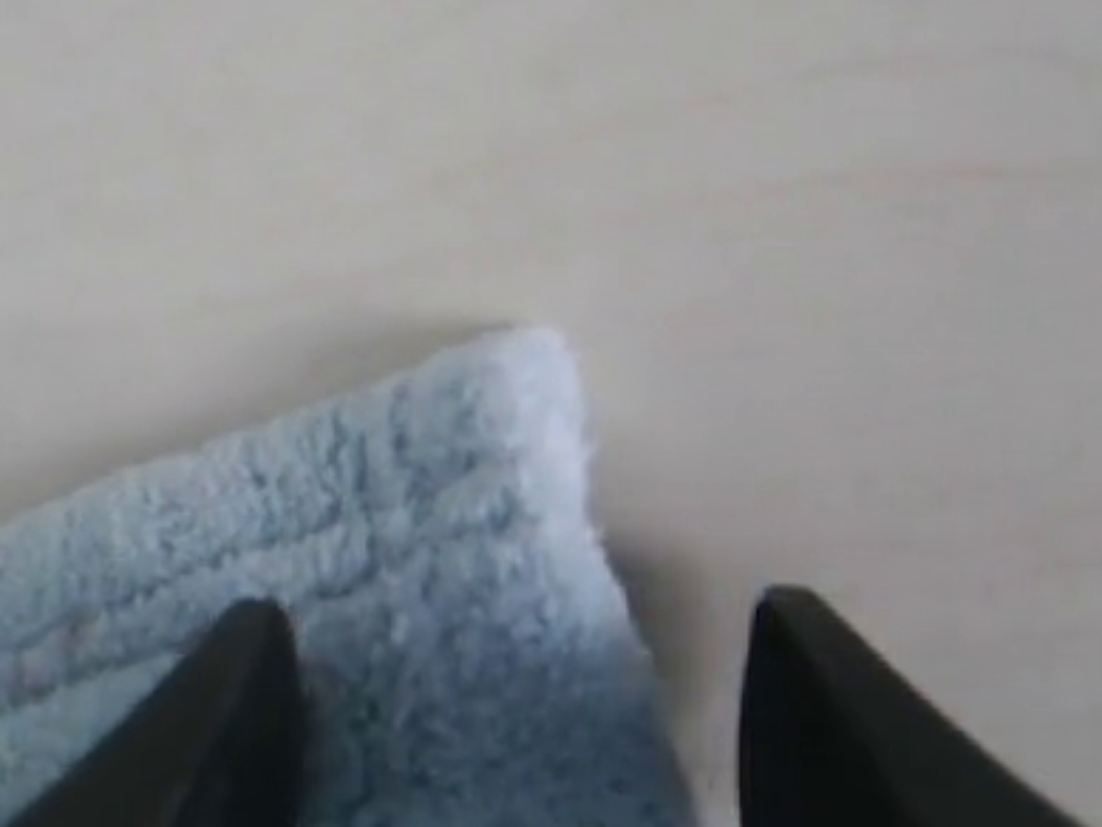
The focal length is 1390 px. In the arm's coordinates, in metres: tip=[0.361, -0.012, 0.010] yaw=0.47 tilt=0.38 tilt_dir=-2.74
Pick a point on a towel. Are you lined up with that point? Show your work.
Towel: pixel (446, 556)
Where the gripper would land: (525, 686)
Offset right in the picture ≈ -0.008 m
Offset up in the picture ≈ 0.010 m
Picture right, in the arm's axes = (cos(yaw), sin(yaw)) = (cos(0.47), sin(0.47)) = (0.892, 0.453)
Picture up, in the arm's axes = (-sin(yaw), cos(yaw)) = (-0.453, 0.892)
Move = offset right × picture right + offset up × picture up = -0.008 × (0.892, 0.453) + 0.010 × (-0.453, 0.892) = (-0.012, 0.005) m
Target = tip + move = (0.361, -0.012) + (-0.012, 0.005) = (0.349, -0.007) m
Distance to move = √((-0.012)² + 0.005²) = 0.013 m
Lined up (within 0.02 m)? 0.013 < 0.02, so yes
